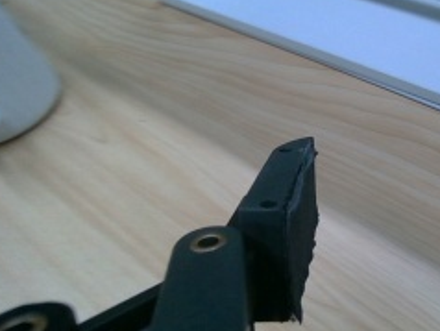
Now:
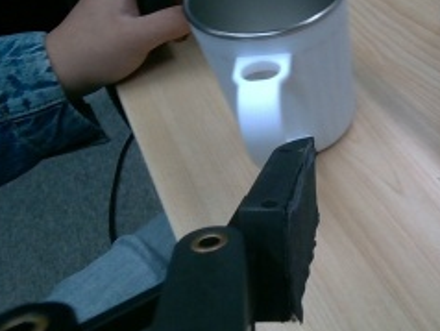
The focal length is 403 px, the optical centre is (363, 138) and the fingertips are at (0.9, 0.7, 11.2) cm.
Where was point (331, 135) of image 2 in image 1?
[31, 116]
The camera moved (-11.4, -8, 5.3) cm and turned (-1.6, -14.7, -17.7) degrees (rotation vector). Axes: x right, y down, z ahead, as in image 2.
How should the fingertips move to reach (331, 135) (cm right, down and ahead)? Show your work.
Same point in image 1: (31, 116)
Lens distortion: small
With the camera's turn undone = (31, 116) rotated by (1.6, 14.7, 17.7) degrees = (194, 38)
Parallax in x = 194 - 331 = -137 px
Pixels from centre = 194 - 363 = -169 px
Depth = (focal length * move right - pixels from centre * move ahead) / parallax = (403 * (-11.4) - (-169) * 5.3) / (-137) = (-4594.2 - (-895.7)) / (-137) = -3698.5 / (-137) = 27.0 cm
Right of the camera = (x - centre x) * depth / focal length = (331 - 363) * 27.0 / 403 = -2.1 cm
Down from the camera = (y - centre y) * depth / focal length = (135 - 138) * 27.0 / 403 = -0.2 cm
Offset = (right, down, depth) - fingertips = (-2.1, -0.2, 27.0) - (0.9, 0.7, 11.2) = (-3.0, -0.9, 15.8) cm
Is that point where the fingertips would close? no
